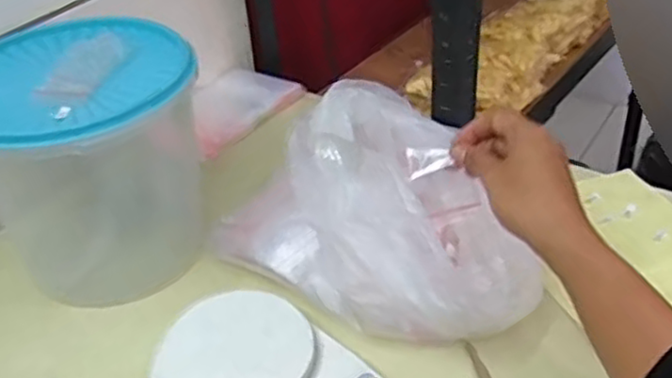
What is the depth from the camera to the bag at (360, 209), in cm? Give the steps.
Opposite edges: (287, 138), (541, 300)
Actual size across the line of sight ≈ 25.5 cm
Apparent size = √((541 - 287)² + (300 - 138)²) = 301 px
Focal length ≈ 680 px
Distance = focal length × actual size / apparent size = 680 × 25.5 / 301 = 57.6 cm
